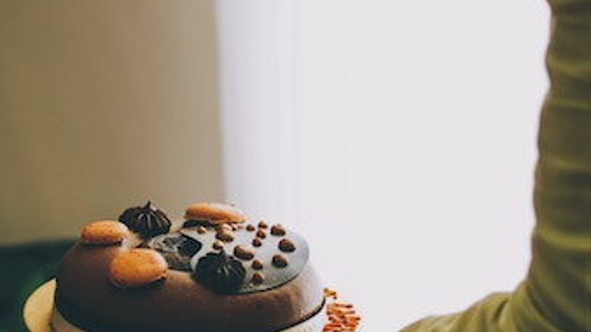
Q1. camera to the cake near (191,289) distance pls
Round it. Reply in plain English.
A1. The camera is separated from the cake near (191,289) by 91 centimeters.

